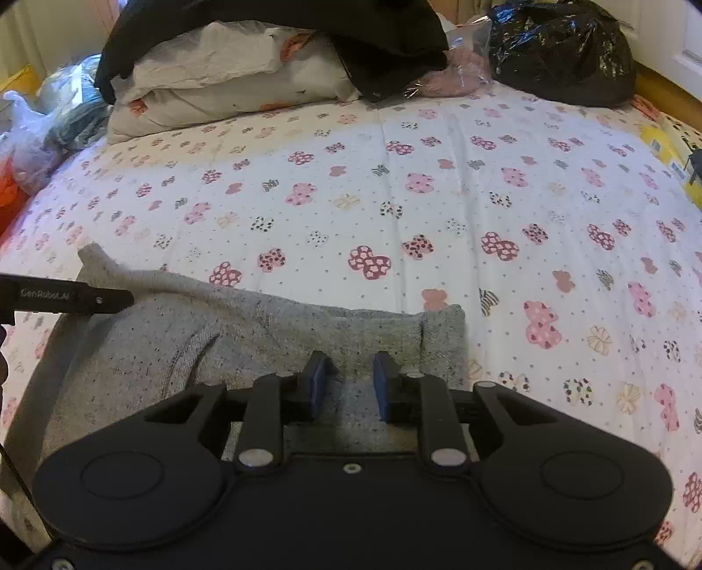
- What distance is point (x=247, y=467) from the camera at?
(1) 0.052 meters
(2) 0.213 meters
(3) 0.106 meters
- 1
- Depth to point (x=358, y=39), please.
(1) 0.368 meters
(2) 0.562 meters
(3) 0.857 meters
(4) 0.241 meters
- 1
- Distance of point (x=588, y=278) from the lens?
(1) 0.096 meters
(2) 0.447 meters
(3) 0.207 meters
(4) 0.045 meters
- 3
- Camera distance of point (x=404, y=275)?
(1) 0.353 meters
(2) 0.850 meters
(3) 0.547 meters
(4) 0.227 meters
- 4
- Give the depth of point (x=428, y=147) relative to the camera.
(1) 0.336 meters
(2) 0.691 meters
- 1
